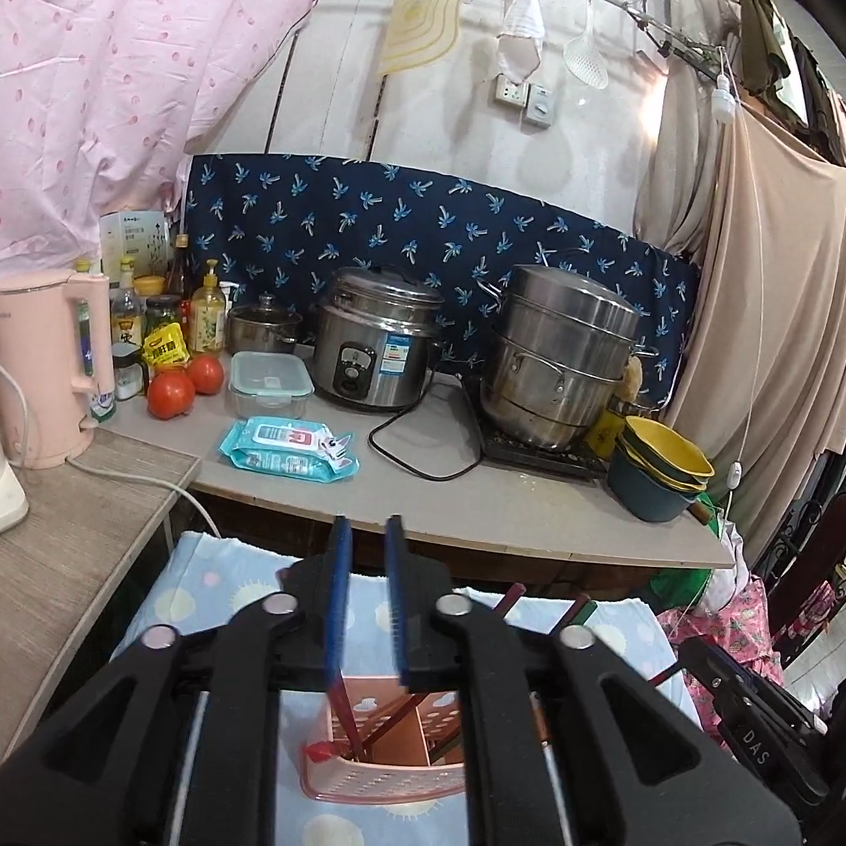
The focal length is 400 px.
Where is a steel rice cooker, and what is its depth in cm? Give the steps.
Location: (377, 344)
Edge pixels: (315, 330), (429, 351)
Span in pixels = sqrt((429 - 315)**2 + (351 - 330)**2) = 116 px
Actual span ~ 22.7 cm
Depth = focal length * actual span / span in pixels = 400 * 22.7 / 116 = 78.3 cm
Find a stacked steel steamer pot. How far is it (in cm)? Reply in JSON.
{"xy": [555, 358], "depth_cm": 63.3}
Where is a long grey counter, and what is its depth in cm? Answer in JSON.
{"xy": [465, 508], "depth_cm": 58.6}
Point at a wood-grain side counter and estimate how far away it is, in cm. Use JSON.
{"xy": [41, 554], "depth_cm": 29.6}
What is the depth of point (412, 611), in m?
0.076
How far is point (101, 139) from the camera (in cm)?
50.8
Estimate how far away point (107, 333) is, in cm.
40.2
